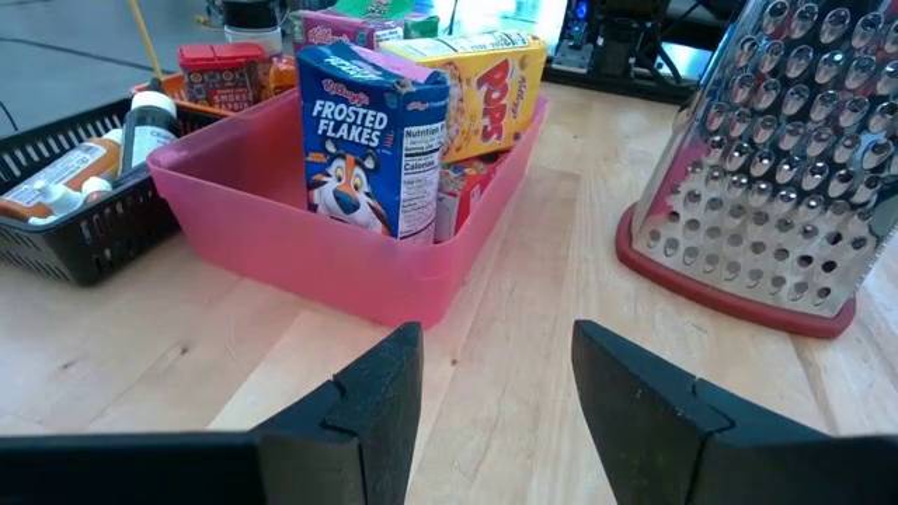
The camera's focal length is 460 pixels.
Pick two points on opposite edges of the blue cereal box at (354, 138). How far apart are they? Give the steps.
Real size ≈ 8.2 cm
Edge pixels: (301, 132), (442, 148)
Size in pixels = √((442 − 301)² + (148 − 132)²) = 142 px
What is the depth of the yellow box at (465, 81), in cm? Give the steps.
Real size ≈ 7.9 cm
Edge pixels: (462, 37), (472, 156)
Size in pixels = √((472 − 462)² + (156 − 37)²) = 119 px
Distance = focal length × real size ÷ size in pixels = 460 × 7.9 ÷ 119 = 30.5 cm
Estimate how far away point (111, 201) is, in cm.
25.0
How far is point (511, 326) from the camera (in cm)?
26.9
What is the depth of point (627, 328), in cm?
27.6
